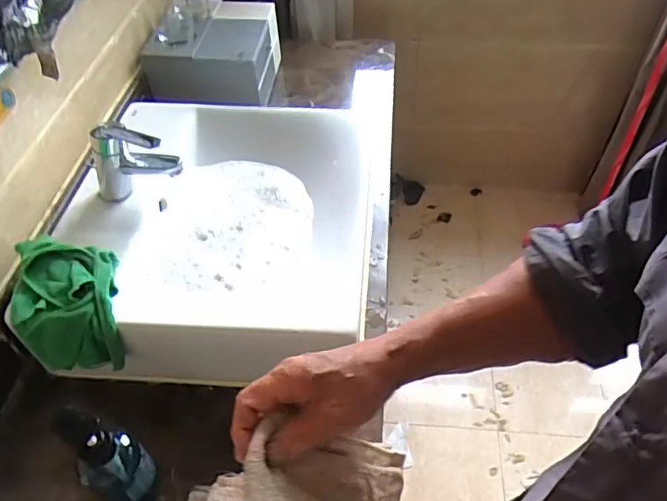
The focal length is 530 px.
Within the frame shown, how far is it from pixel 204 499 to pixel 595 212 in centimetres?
53.6

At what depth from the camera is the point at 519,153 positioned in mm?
1984

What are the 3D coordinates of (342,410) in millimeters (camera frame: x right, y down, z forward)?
(7, 129, 430)

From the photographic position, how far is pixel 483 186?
6.500 feet

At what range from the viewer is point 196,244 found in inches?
31.84

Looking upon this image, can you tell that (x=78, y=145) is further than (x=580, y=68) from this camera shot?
No

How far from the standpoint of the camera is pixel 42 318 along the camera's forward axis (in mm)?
660

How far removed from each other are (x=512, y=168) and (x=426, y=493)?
122.3 centimetres

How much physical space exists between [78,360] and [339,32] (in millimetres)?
1192

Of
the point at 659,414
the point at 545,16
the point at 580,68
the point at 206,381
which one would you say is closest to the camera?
the point at 659,414

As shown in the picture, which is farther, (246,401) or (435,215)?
(435,215)

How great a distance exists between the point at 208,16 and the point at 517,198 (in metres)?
1.344

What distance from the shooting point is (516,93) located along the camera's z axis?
6.153 ft

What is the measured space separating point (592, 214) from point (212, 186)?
24.73 inches

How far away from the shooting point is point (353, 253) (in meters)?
0.853

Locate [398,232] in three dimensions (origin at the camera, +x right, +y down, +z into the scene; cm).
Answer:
(22.3, -6.0, 181.0)

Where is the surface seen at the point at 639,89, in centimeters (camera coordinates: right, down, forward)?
(93.5, -49.2, 158.5)

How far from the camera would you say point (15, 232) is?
2.560 ft

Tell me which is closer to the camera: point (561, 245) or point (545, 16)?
point (561, 245)

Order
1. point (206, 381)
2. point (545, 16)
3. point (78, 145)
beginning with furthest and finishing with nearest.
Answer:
point (545, 16) → point (78, 145) → point (206, 381)

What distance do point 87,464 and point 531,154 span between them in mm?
1839

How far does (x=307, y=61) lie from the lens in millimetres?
1226

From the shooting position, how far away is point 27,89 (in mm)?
755
